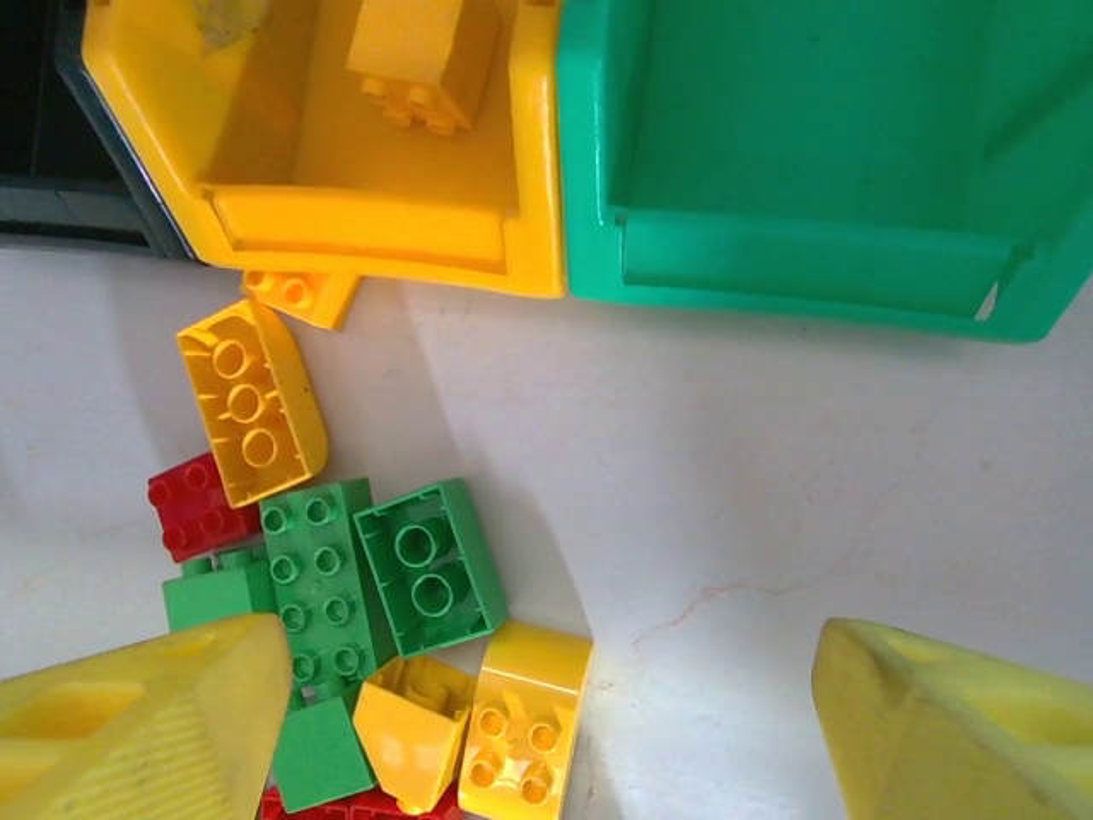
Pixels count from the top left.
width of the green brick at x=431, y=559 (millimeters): 36
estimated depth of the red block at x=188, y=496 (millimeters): 228
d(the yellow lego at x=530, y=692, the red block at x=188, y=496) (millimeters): 133
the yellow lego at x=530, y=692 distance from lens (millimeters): 200
